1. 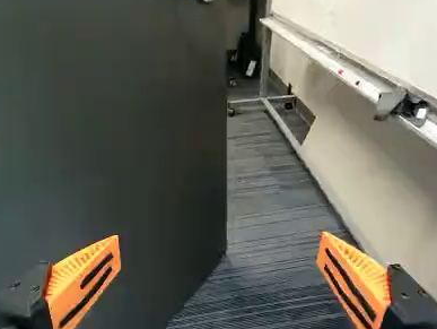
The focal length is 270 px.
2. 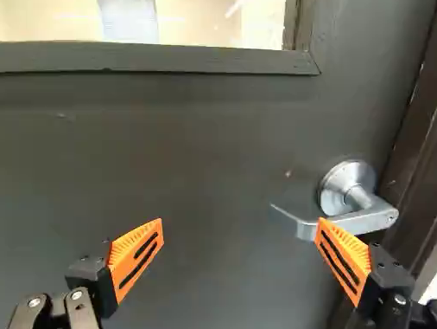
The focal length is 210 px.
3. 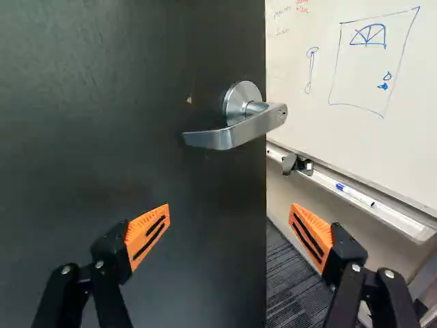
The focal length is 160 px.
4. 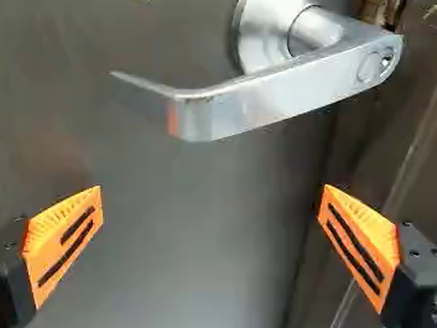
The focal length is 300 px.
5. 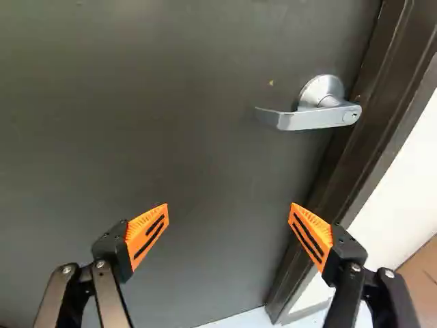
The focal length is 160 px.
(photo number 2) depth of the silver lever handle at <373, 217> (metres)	0.209
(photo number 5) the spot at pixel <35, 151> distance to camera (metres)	0.215
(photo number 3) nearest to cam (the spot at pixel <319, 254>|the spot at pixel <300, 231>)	spot at pixel <319, 254>
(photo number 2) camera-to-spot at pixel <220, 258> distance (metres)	0.278
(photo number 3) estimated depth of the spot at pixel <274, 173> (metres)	1.170
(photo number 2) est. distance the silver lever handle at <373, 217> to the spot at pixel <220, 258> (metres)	0.193
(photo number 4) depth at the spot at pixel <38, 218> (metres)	0.144
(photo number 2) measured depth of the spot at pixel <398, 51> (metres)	0.218
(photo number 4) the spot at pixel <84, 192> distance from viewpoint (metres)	0.163
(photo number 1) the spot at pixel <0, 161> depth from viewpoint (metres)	0.345
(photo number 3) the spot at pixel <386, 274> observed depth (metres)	0.097
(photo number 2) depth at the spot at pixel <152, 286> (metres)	0.274
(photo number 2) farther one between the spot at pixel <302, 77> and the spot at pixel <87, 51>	spot at pixel <302, 77>
